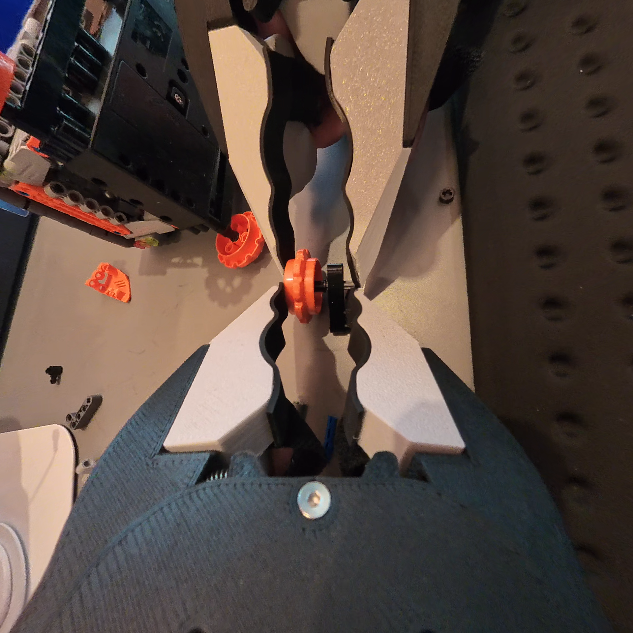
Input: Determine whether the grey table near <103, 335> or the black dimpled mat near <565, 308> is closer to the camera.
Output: Looks like the black dimpled mat.
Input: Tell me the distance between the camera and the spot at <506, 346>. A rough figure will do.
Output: It's roughly 0.11 metres from the lens.
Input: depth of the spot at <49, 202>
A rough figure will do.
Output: Somewhere near 0.16 metres.
